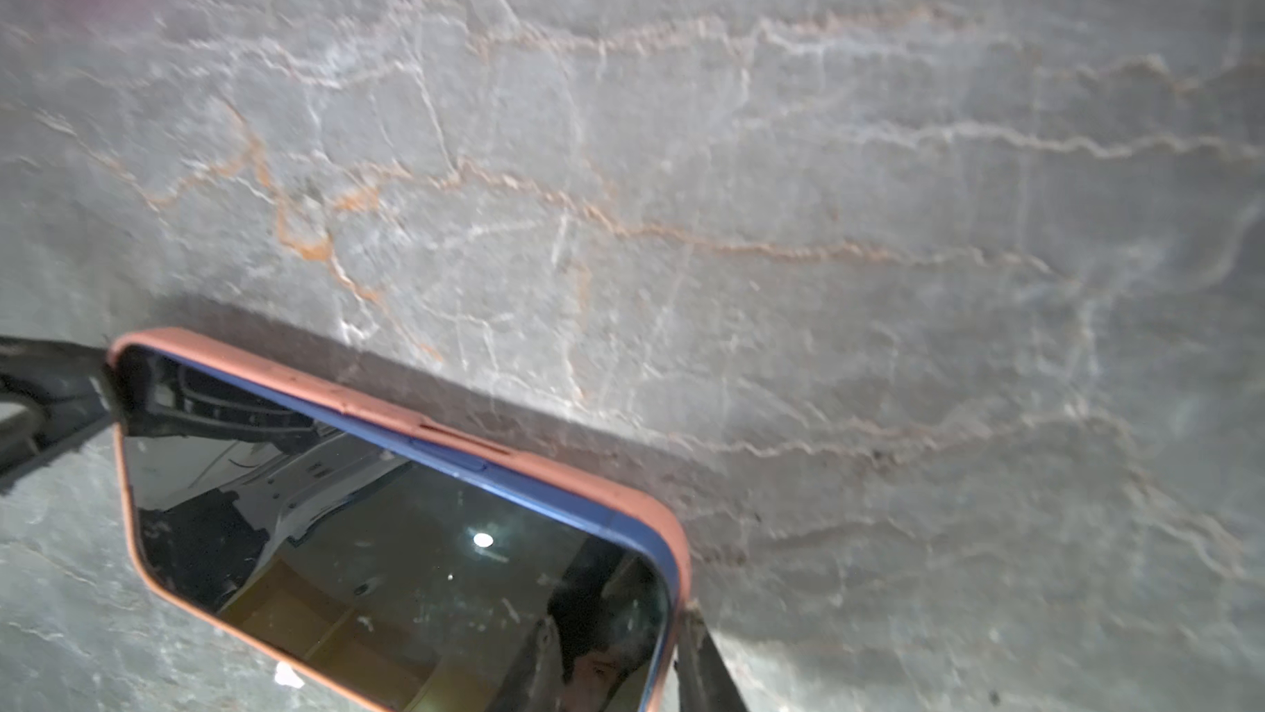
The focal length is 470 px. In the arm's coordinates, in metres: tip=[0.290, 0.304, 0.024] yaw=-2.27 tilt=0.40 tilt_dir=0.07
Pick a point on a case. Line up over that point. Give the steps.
Case: at (405, 418)
Where the gripper would land: (610, 645)
Gap right in the picture ≈ -0.048 m
Gap up in the picture ≈ 0.039 m
Picture right, in the arm's axes = (cos(yaw), sin(yaw)) = (cos(-2.27), sin(-2.27)) = (-0.644, -0.765)
Picture up, in the arm's axes = (-sin(yaw), cos(yaw)) = (0.765, -0.644)
Move = gap right × picture right + gap up × picture up = -0.048 × (-0.644, -0.765) + 0.039 × (0.765, -0.644) = (0.061, 0.012) m
New position = tip + move = (0.290, 0.304) + (0.061, 0.012) = (0.351, 0.316) m
Distance to move = √(0.061² + 0.012²) = 0.062 m
Lined up before the move (within 0.02 m)? 0.062 ≥ 0.02, so no
